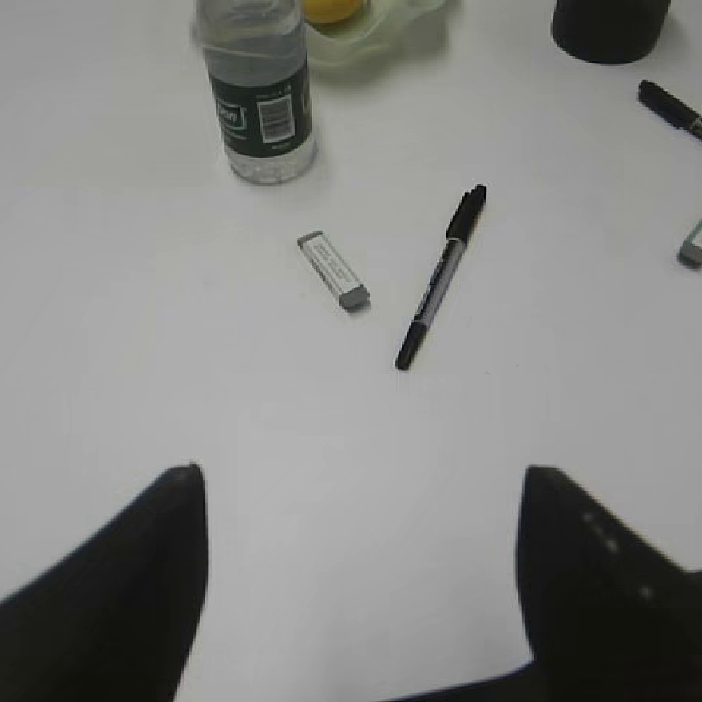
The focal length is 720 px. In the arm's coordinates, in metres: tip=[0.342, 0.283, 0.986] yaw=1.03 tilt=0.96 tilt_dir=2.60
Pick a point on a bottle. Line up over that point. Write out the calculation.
Bottle: pixel (250, 37)
Where the gripper would land: (351, 694)
Gap right in the picture ≈ -0.054 m
Gap up in the picture ≈ 0.300 m
Picture right, in the arm's axes = (cos(yaw), sin(yaw)) = (cos(1.03), sin(1.03)) = (0.515, 0.857)
Picture up, in the arm's axes = (-sin(yaw), cos(yaw)) = (-0.857, 0.515)
Move = gap right * picture right + gap up * picture up = -0.054 * (0.515, 0.857) + 0.300 * (-0.857, 0.515) = (-0.285, 0.108) m
New position = tip + move = (0.342, 0.283) + (-0.285, 0.108) = (0.057, 0.391) m
Distance to move = sqrt((-0.285)^2 + 0.108^2) = 0.305 m
Lined up to begin with (within 0.02 m)? 0.305 >= 0.02, so no
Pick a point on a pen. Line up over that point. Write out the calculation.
Pen: pixel (471, 204)
Where the gripper would land: (351, 694)
Gap right in the picture ≈ 0.074 m
Gap up in the picture ≈ 0.267 m
Picture right, in the arm's axes = (cos(yaw), sin(yaw)) = (cos(1.03), sin(1.03)) = (0.515, 0.857)
Picture up, in the arm's axes = (-sin(yaw), cos(yaw)) = (-0.857, 0.515)
Move = gap right * picture right + gap up * picture up = 0.074 * (0.515, 0.857) + 0.267 * (-0.857, 0.515) = (-0.191, 0.201) m
New position = tip + move = (0.342, 0.283) + (-0.191, 0.201) = (0.151, 0.484) m
Distance to move = sqrt((-0.191)^2 + 0.201^2) = 0.277 m
Lined up to begin with (within 0.02 m)? 0.277 >= 0.02, so no
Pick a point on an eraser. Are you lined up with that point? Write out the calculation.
Eraser: pixel (341, 281)
Where the gripper would land: (351, 694)
Gap right in the picture ≈ -0.005 m
Gap up in the picture ≈ 0.208 m
Picture right, in the arm's axes = (cos(yaw), sin(yaw)) = (cos(1.03), sin(1.03)) = (0.515, 0.857)
Picture up, in the arm's axes = (-sin(yaw), cos(yaw)) = (-0.857, 0.515)
Move = gap right * picture right + gap up * picture up = -0.005 * (0.515, 0.857) + 0.208 * (-0.857, 0.515) = (-0.181, 0.103) m
New position = tip + move = (0.342, 0.283) + (-0.181, 0.103) = (0.161, 0.386) m
Distance to move = sqrt((-0.181)^2 + 0.103^2) = 0.208 m
Lined up (within 0.02 m)? 0.208 >= 0.02, so no
